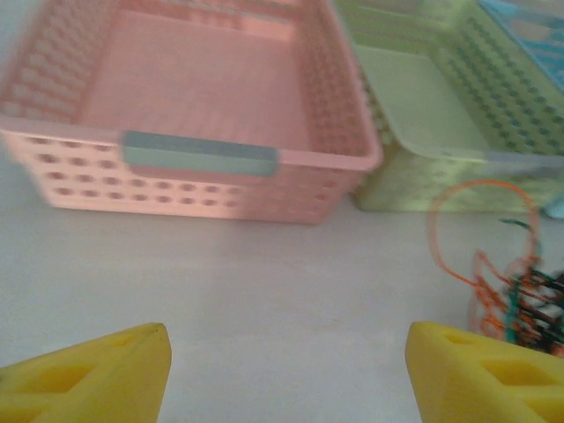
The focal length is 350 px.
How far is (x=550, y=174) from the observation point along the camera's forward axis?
252mm

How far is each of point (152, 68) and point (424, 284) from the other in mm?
306

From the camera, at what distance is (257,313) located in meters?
0.219

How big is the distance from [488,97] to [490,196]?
0.168 m

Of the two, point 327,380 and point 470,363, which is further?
point 327,380

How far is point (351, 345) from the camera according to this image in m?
0.221

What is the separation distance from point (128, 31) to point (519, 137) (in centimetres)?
41.7

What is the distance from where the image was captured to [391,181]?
0.249 m

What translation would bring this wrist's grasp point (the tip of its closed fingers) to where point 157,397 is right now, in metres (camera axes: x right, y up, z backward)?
(-0.033, -0.013, 0.006)

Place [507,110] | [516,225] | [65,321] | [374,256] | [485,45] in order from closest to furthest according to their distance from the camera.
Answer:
[65,321], [374,256], [516,225], [507,110], [485,45]

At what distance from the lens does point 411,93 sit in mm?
412

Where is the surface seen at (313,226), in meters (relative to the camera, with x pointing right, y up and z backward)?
(0.024, -0.012, -0.268)

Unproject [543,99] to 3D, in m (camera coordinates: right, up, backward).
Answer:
(0.254, 0.109, -0.334)

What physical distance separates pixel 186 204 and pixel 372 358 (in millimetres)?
156

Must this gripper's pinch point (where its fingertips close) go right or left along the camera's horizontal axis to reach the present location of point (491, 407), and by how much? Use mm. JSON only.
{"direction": "right", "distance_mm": 34}

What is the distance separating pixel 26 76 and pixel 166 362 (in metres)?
0.190

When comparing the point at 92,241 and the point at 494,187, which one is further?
the point at 494,187

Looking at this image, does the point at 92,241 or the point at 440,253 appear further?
the point at 440,253

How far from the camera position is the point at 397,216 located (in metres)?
0.295

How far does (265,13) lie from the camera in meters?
0.389

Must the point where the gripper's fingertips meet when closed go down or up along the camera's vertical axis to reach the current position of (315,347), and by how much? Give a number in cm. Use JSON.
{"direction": "down", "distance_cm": 5.0}

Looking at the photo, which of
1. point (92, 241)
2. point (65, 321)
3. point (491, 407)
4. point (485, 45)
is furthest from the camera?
point (485, 45)

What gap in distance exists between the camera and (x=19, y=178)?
0.233 meters

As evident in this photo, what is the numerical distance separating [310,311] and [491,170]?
0.158 meters

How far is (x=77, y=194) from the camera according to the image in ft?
0.691

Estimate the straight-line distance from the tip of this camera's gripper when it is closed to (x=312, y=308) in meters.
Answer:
0.140

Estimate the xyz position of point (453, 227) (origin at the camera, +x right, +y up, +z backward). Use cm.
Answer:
(15.0, -1.5, -30.3)
